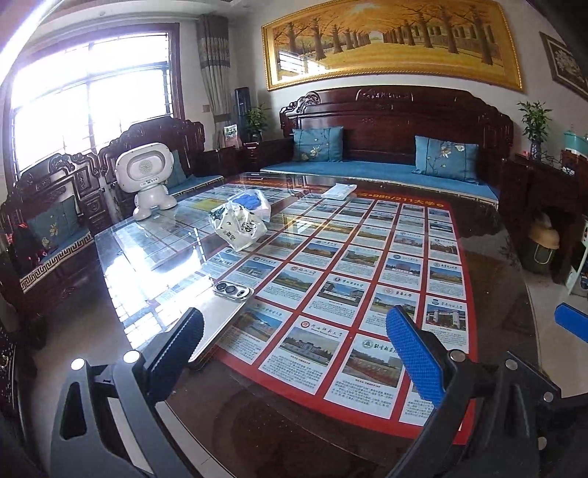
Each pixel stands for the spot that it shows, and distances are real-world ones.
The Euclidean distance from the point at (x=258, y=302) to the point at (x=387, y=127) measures 1773mm.
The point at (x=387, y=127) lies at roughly 1529mm from the camera.
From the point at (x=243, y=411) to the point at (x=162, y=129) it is 2248mm.
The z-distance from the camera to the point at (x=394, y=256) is 399mm.
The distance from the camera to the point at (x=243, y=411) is 182mm.
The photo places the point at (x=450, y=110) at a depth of 1152mm.
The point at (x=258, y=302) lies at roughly 331mm from the camera.
